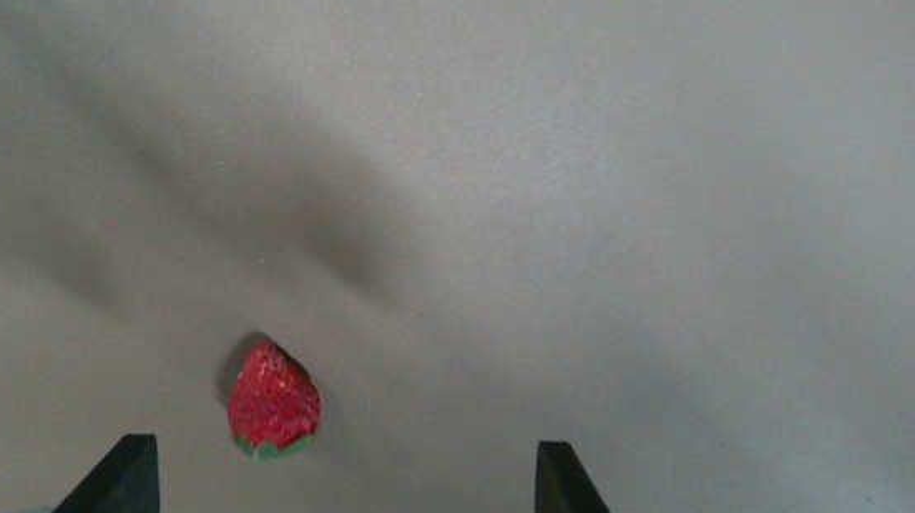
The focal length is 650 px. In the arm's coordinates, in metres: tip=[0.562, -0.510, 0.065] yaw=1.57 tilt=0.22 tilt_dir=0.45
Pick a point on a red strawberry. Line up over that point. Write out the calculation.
Red strawberry: at (274, 400)
Where the gripper would land: (340, 351)
Error right in the picture: about -0.022 m
Error up in the picture: about -0.008 m
Picture right, in the arm's axes = (cos(yaw), sin(yaw)) = (cos(1.57), sin(1.57)) = (0.001, 1.000)
Picture up, in the arm's axes = (-sin(yaw), cos(yaw)) = (-1.000, 0.001)
Move = error right * picture right + error up * picture up = -0.022 * (0.001, 1.000) + (-0.008) * (-1.000, 0.001) = (0.008, -0.022) m
New position = tip + move = (0.562, -0.510) + (0.008, -0.022) = (0.570, -0.532) m
Length of the move = sqrt(0.008^2 + (-0.022)^2) = 0.023 m
Lined up before the move (within 0.02 m)? 0.023 >= 0.02, so no
